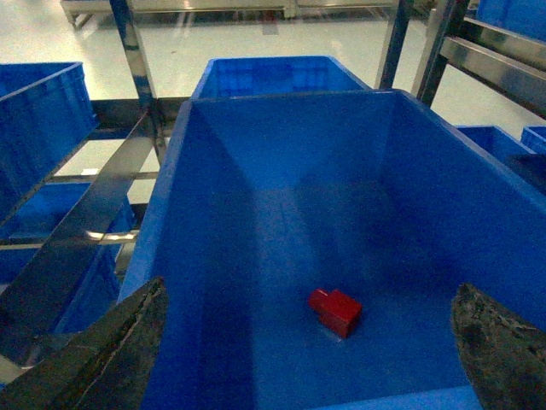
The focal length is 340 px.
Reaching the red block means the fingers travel 55 mm right, 210 mm down and 195 mm forward.
